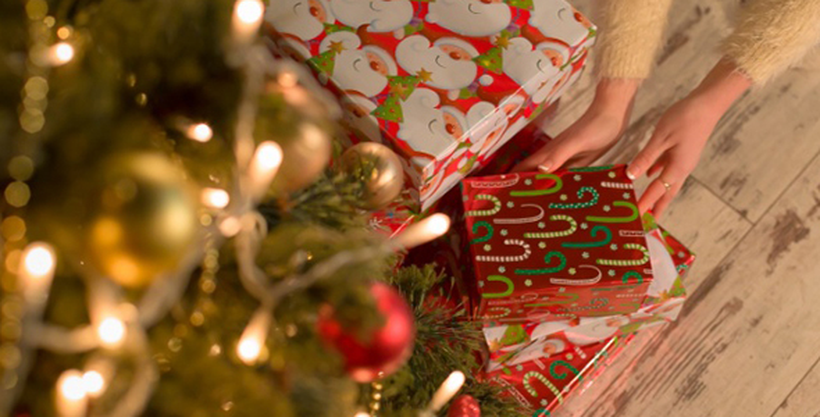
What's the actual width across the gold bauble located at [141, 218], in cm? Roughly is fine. 7 cm
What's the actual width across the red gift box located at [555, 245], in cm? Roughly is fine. 17 cm
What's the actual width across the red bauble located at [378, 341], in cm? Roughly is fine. 6 cm
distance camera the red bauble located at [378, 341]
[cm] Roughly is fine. 69 cm
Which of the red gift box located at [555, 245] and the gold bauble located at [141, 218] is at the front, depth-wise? The gold bauble
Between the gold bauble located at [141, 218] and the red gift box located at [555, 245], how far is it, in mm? 491 mm
